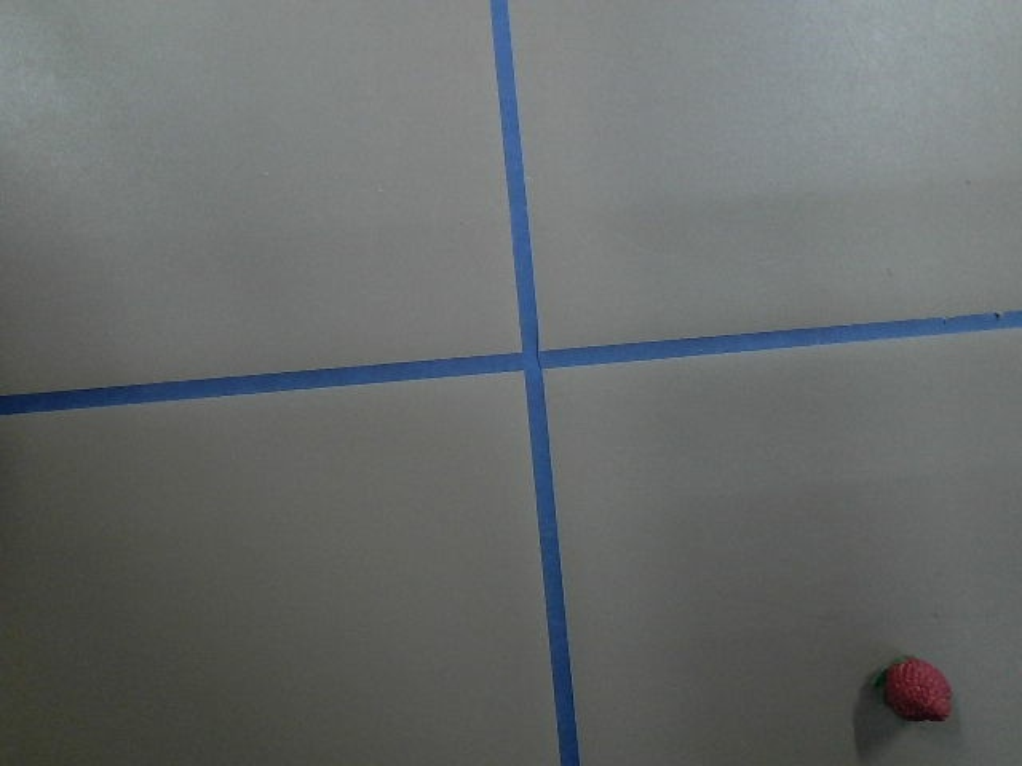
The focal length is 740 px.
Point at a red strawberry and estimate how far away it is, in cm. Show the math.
Location: (917, 690)
Edges: (914, 658), (914, 720)
Size in the image = 720 − 658 = 62 px
True size ≈ 3.0 cm
Depth = focal length × true size ÷ size in the image = 740 × 3.0 ÷ 62 = 35.8 cm
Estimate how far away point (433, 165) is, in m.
0.408
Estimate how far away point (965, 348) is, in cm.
41.5
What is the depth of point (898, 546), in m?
0.405
